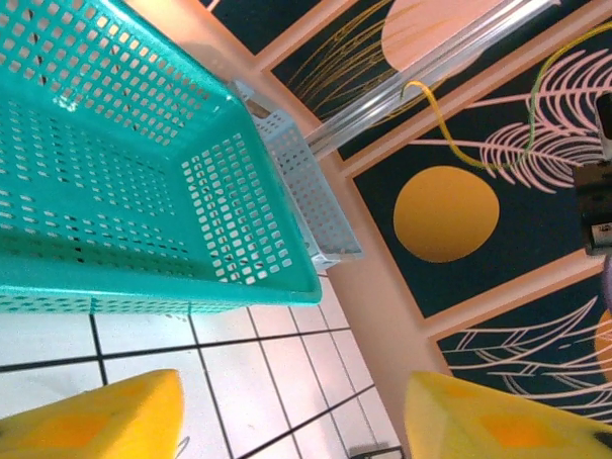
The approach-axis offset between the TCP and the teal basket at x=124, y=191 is 288 millimeters.
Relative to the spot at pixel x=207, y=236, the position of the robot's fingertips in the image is lower.
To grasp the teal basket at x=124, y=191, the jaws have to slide left.
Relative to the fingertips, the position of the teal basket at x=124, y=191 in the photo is higher.
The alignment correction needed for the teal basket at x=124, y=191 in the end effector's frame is 155 millimeters left and 49 millimeters down.
